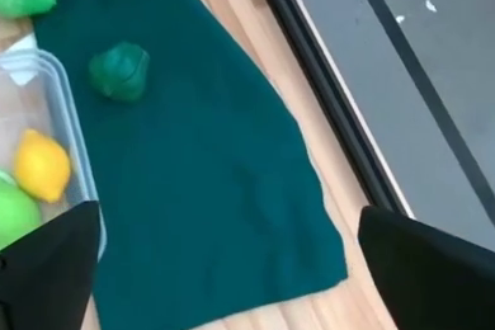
Input: How wide is the yellow toy at pixel (43, 159) where the fingers would close on it?
a: 0.022 metres
b: 0.043 metres
Output: b
Input: Can you estimate how wide the darker green round toy at pixel (119, 66) actually is?
a: 0.023 metres
b: 0.049 metres
c: 0.010 metres
d: 0.108 metres
Output: b
Input: For the log: distance between the dark green cloth at pixel (224, 245) and the darker green round toy at pixel (119, 66)?
a: 0.179 metres
b: 0.337 metres
Output: a
